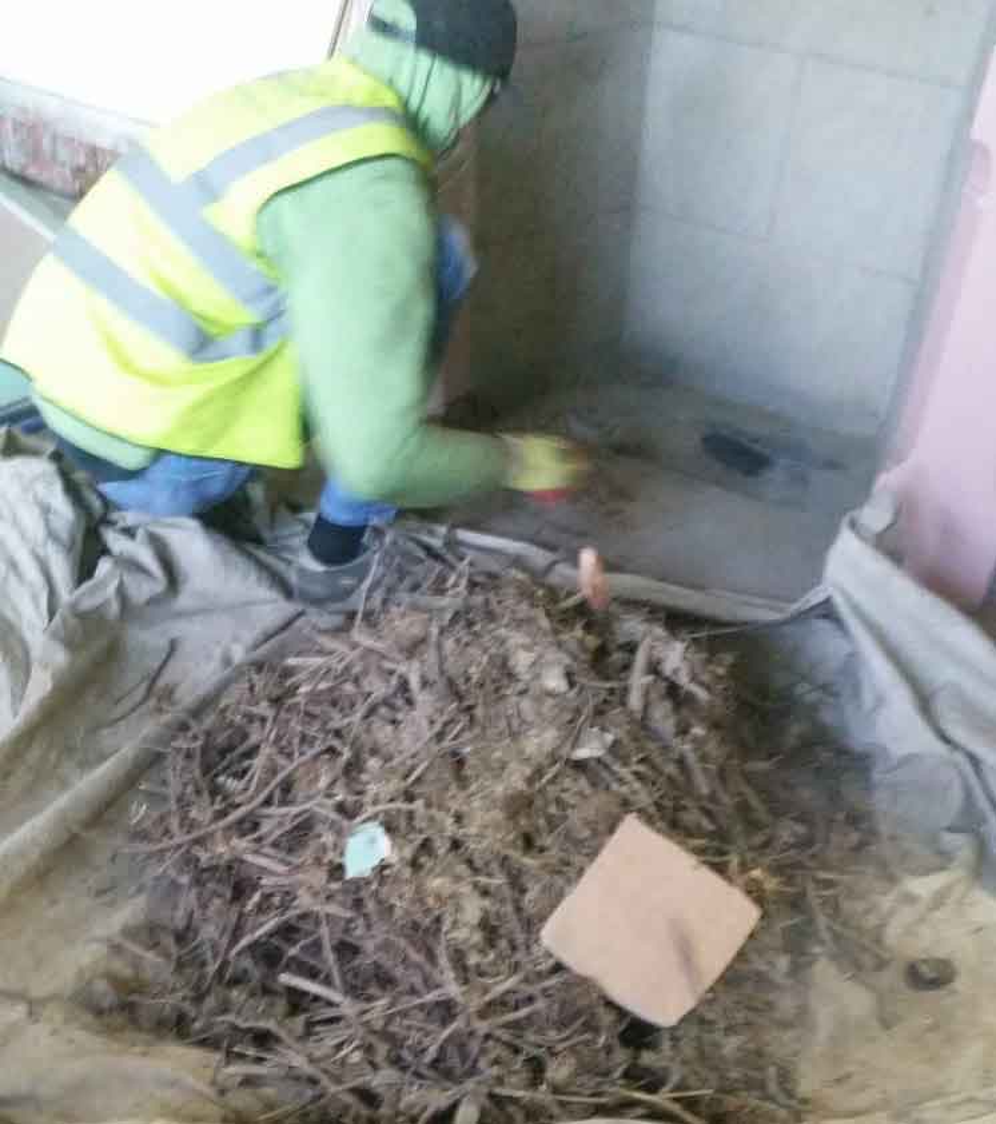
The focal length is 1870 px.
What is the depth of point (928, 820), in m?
2.024
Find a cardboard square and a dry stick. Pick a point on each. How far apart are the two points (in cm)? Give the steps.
Cardboard square: at (649, 925), depth ~ 178.4 cm
Dry stick: at (234, 814), depth ~ 192.1 cm
Gap across the image ~ 42.5 cm
Depth gap = 192.1 - 178.4 = 13.7 cm
Total distance = sqrt(gap across the image**2 + depth gap**2) = sqrt(42.5**2 + 13.7**2) = 44.7 cm
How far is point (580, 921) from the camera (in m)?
1.778
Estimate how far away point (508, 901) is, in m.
1.805
